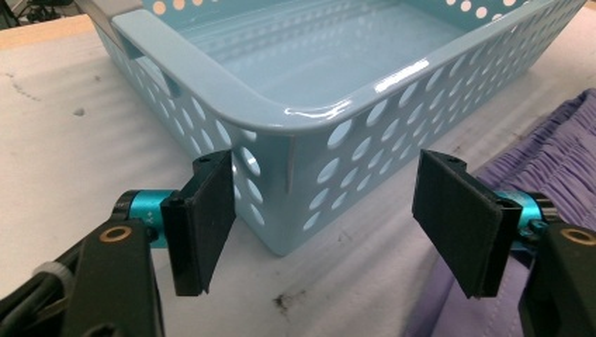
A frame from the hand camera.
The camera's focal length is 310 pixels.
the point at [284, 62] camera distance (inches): 8.8
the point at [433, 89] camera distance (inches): 4.4
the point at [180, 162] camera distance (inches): 6.3
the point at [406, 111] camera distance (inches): 4.1
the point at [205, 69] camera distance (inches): 3.2
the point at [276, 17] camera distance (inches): 10.5
